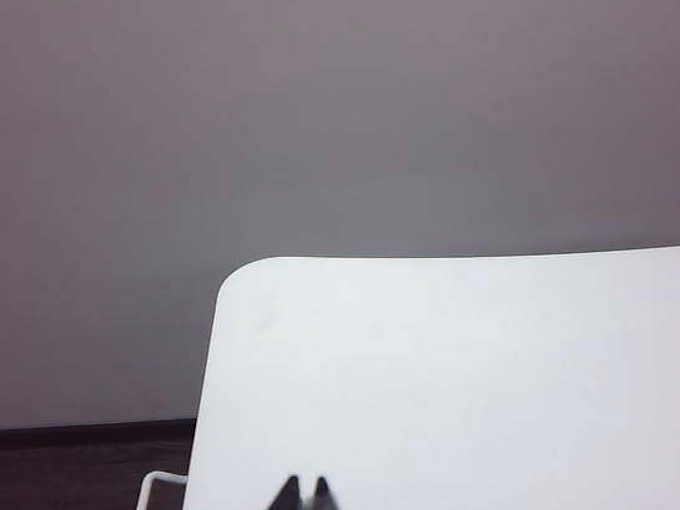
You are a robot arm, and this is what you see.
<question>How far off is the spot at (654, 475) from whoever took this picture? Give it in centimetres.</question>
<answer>31.3cm</answer>
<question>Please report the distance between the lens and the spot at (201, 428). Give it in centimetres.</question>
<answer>36.0cm</answer>
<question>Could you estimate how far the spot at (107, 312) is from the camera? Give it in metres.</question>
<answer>0.979m</answer>
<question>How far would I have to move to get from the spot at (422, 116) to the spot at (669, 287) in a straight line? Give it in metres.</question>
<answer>0.422m</answer>
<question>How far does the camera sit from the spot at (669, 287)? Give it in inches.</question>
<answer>17.7in</answer>
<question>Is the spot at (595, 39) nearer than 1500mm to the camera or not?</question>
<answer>Yes</answer>
